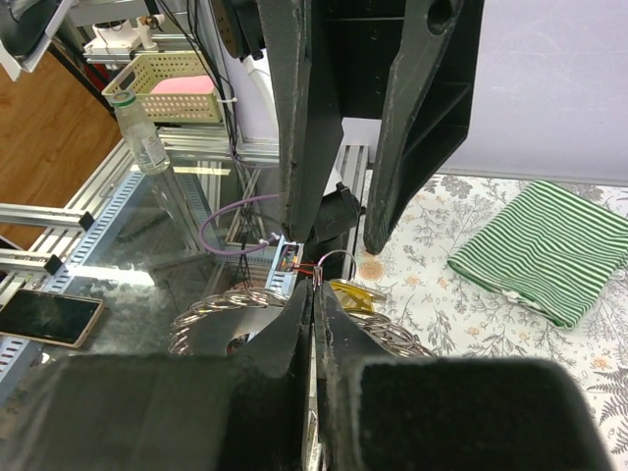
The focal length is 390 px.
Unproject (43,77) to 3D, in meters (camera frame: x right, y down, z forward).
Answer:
(-1.374, -0.818, 1.906)

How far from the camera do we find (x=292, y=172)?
0.146 m

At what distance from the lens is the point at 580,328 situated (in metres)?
0.538

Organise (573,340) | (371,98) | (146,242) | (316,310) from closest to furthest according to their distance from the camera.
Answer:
(316,310) < (371,98) < (573,340) < (146,242)

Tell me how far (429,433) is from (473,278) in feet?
2.002

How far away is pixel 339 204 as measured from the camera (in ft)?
1.731

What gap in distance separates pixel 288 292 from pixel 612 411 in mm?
449

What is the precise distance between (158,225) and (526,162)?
0.747m

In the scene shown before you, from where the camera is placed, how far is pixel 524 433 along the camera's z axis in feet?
0.099

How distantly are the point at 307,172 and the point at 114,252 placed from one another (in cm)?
64.6

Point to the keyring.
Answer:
[339,264]

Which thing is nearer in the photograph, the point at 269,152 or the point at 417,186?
the point at 417,186

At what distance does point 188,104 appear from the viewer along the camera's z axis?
90.2cm

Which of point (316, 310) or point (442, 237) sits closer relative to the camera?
point (316, 310)

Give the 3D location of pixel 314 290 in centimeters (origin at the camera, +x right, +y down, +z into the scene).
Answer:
(-0.1, 1.8, 13.3)

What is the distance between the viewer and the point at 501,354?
20.50 inches

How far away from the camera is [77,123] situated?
80.86 inches

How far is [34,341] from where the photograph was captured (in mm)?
574
